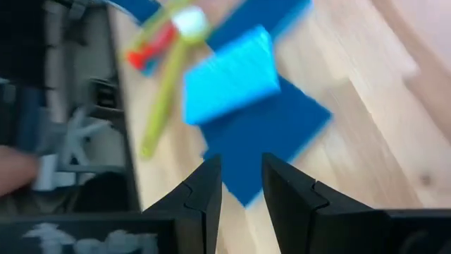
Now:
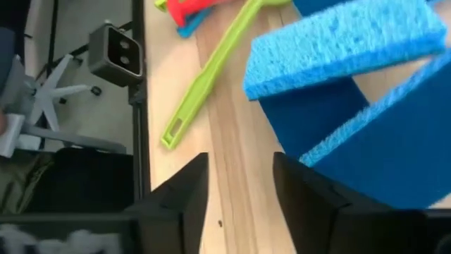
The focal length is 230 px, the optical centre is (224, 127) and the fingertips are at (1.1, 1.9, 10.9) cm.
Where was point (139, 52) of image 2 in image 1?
[118, 93]
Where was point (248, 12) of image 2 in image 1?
[177, 55]
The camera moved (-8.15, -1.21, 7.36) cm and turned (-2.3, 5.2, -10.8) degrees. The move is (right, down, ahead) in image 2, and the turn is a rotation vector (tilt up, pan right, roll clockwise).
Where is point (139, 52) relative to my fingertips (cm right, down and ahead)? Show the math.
Same point in image 1: (118, 93)
Lens distortion: small
Without the rotation = (118, 93) rotated by (2.3, -5.2, 10.8) degrees = (100, 59)
Disparity in x = 100 − 139 = -39 px
Pixels from centre = 100 − 224 = -124 px
Depth = (focal length × move right − pixels from centre × move ahead) / disparity = (230 × (-8.15) − (-124) × 7.36) / (-39) = (-1874.5 − (-912.64)) / (-39) = -961.86 / (-39) = 24.7 cm
Right of the camera = (x − centre x) × depth / focal length = (139 − 224) × 24.7 / 230 = -9.1 cm
Down from the camera = (y − centre y) × depth / focal length = (52 − 127) × 24.7 / 230 = -8.1 cm
Offset = (right, down, depth) − fingertips = (-9.1, -8.1, 24.7) − (1.1, 1.9, 10.9) = (-10.2, -10.0, 13.8) cm
Between the fingers? no
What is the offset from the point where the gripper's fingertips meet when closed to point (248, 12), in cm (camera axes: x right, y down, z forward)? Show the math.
Same point in image 1: (177, 55)
Lens distortion: small
Without the rotation = (177, 55) rotated by (2.3, -5.2, 10.8) degrees = (170, 33)
Disparity in x = 170 − 248 = -78 px
Pixels from centre = 170 − 224 = -54 px
Depth = (focal length × move right − pixels from centre × move ahead) / disparity = (230 × (-8.15) − (-54) × 7.36) / (-78) = (-1874.5 − (-397.44)) / (-78) = -1477.06 / (-78) = 18.9 cm
Right of the camera = (x − centre x) × depth / focal length = (248 − 224) × 18.9 / 230 = 2.0 cm
Down from the camera = (y − centre y) × depth / focal length = (12 − 127) × 18.9 / 230 = -9.4 cm
Offset = (right, down, depth) − fingertips = (2.0, -9.4, 18.9) − (1.1, 1.9, 10.9) = (0.9, -11.3, 8.0) cm
Between the fingers? no
